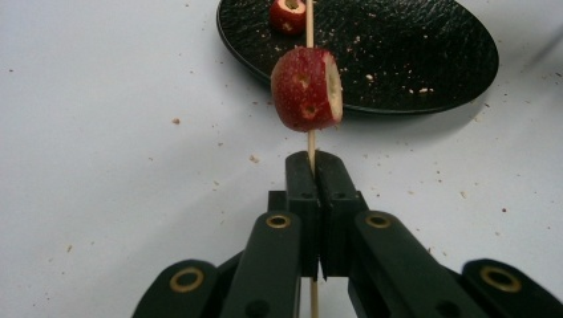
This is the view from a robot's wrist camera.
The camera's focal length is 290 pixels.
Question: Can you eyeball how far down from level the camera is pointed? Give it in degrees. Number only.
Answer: 53

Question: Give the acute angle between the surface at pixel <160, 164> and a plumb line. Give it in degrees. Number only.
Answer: 90

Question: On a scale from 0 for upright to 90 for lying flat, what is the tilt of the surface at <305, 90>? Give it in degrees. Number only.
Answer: 33

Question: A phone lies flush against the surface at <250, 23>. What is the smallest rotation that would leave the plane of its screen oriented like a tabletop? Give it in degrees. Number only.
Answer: 17

